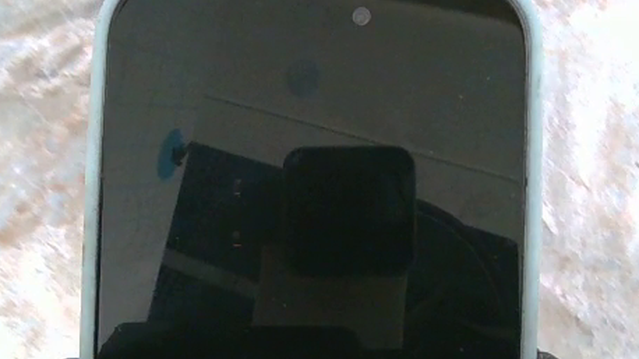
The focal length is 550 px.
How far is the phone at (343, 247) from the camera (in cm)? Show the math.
Physical size ≈ 7.3 cm
Opposite edges: (85, 241), (537, 252)
Size in the image = √((537 − 85)² + (252 − 241)²) = 452 px
Distance from the camera = focal length × physical size ÷ size in the image = 550 × 7.3 ÷ 452 = 8.9 cm
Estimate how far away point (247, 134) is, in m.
0.09
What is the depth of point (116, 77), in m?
0.09
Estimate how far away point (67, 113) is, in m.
0.20
